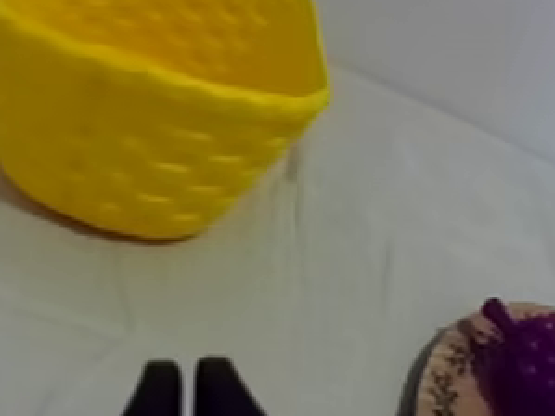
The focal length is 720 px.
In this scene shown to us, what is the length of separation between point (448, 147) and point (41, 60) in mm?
436

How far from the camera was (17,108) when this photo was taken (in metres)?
0.36

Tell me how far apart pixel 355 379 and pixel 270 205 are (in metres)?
0.15

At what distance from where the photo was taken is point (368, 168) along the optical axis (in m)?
0.59

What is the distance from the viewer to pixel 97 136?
36.1cm

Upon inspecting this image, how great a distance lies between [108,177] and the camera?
1.243ft

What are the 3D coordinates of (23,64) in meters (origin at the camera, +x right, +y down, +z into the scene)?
(-0.125, -0.074, 0.339)

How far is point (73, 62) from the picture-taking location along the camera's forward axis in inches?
12.98

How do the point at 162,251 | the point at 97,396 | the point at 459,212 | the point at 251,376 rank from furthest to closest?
1. the point at 459,212
2. the point at 162,251
3. the point at 251,376
4. the point at 97,396

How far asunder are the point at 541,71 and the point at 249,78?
0.35 metres

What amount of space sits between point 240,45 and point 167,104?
0.654 ft

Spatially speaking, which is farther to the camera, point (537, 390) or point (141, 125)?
point (537, 390)

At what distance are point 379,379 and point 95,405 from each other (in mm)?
172

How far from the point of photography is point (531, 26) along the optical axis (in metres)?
0.67

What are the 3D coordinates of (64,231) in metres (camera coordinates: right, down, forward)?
(-0.124, 0.013, 0.408)

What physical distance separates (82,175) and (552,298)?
0.38m

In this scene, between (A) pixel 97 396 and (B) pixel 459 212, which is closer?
(A) pixel 97 396

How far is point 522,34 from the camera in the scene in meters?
0.67

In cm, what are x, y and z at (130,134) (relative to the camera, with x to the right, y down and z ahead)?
(-7.4, -3.8, 35.8)

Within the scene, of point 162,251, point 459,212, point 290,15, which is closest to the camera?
point 162,251

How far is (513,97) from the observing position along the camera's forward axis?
0.71m

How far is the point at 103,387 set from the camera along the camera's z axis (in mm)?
338

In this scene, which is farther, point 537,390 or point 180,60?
point 180,60
